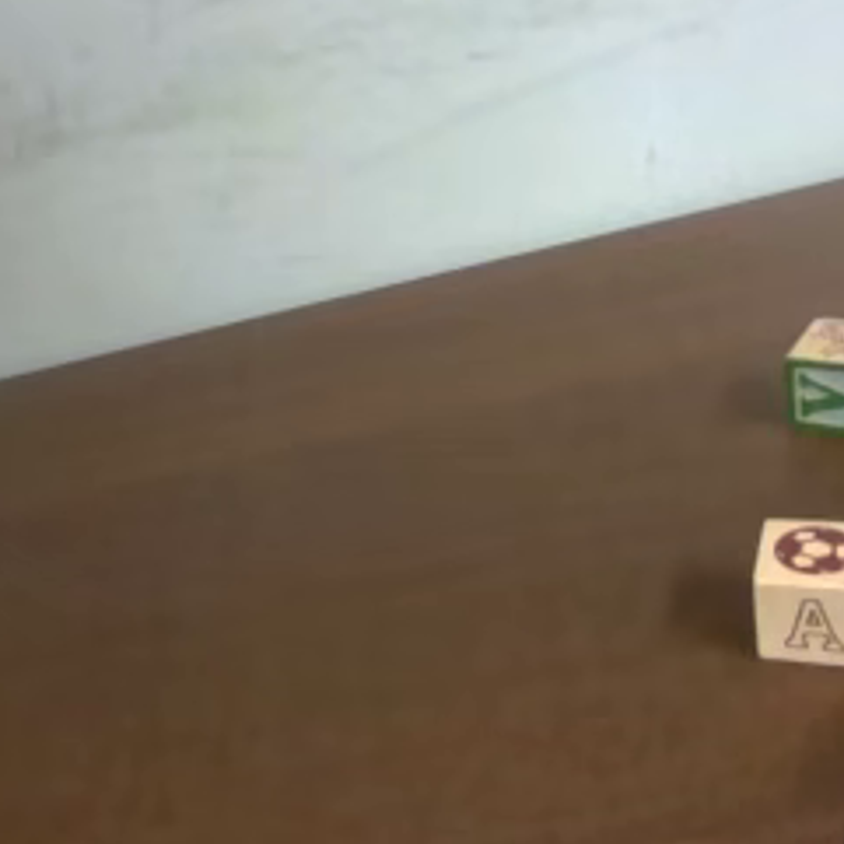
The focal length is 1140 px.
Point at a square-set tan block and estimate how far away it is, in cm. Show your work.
Pixel: (817, 579)
Edge pixels: (813, 665), (820, 521)
Span in the image = sqrt((820 - 813)^2 + (665 - 521)^2) = 144 px
Physical span ≈ 4.0 cm
Distance from the camera = focal length * physical span / span in the image = 1140 * 4.0 / 144 = 31.7 cm
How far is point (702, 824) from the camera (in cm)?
28.6
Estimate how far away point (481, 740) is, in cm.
32.9
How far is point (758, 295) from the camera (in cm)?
50.8
